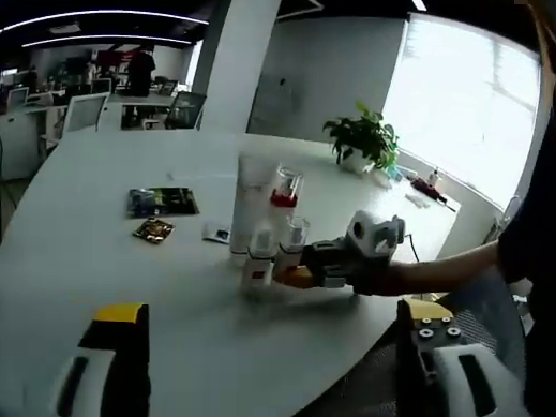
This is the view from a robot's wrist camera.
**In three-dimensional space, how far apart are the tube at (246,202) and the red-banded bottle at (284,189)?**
2.2 inches

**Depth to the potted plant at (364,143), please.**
39.2 inches

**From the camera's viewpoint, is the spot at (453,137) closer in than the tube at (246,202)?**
no

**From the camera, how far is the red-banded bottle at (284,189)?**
12.3 inches

